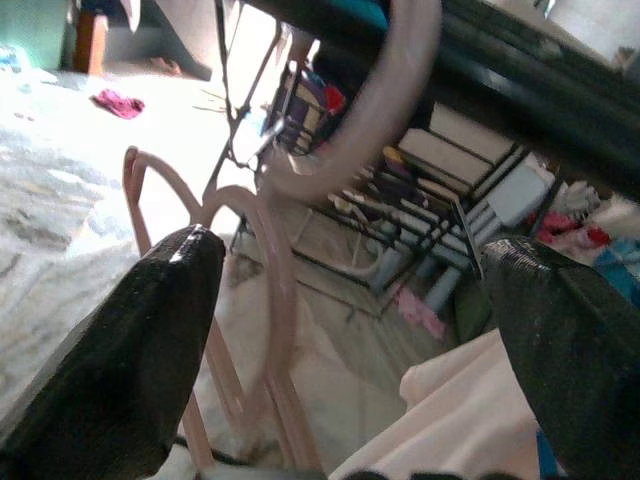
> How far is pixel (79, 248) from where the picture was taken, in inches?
42.6 inches
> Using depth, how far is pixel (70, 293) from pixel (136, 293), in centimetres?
107.3 centimetres
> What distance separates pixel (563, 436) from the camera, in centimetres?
7.3 centimetres
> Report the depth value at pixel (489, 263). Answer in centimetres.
10.2 centimetres
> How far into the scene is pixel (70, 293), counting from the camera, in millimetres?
968 millimetres
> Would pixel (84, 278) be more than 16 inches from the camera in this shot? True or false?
true
